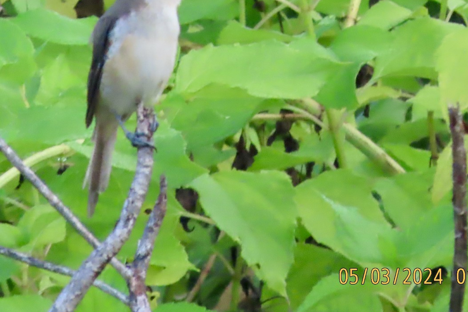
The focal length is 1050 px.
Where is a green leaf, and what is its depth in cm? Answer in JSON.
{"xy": [259, 68], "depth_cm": 69.8}
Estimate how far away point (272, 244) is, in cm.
70.3
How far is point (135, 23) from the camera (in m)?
0.897
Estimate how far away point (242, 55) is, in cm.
70.2
